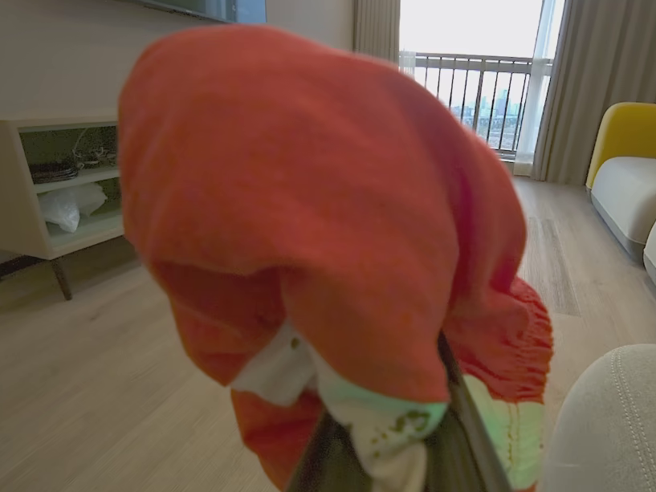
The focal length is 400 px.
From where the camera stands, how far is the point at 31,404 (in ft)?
2.93

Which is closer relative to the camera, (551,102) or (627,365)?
(627,365)

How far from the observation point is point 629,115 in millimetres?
2195

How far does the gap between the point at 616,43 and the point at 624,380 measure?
134.93 inches

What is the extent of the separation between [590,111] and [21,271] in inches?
142.48

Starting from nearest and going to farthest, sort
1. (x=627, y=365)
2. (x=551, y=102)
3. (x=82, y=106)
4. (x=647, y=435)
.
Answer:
(x=647, y=435), (x=627, y=365), (x=82, y=106), (x=551, y=102)

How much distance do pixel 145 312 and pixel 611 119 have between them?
8.867 feet

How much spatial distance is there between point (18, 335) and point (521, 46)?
3.63 meters

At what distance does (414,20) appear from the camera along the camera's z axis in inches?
133.02

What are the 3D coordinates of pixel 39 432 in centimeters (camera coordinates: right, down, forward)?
(-53.8, 35.2, 82.0)

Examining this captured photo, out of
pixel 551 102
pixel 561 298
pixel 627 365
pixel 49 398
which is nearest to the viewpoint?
pixel 627 365

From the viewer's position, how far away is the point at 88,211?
4.609 feet

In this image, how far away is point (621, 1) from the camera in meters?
2.63

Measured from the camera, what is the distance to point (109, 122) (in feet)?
4.32

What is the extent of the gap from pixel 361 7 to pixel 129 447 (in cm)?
351.6

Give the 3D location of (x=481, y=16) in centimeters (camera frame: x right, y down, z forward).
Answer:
(125.7, -190.0, 316.9)

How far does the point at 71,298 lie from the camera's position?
1.32 m

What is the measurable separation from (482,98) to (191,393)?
11.068 ft

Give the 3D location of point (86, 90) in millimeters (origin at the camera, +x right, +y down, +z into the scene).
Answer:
(-844, -549, 1567)

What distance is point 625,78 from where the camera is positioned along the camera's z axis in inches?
108.66

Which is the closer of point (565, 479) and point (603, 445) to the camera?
point (603, 445)

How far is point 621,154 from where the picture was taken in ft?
7.42

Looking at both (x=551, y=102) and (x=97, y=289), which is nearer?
(x=97, y=289)
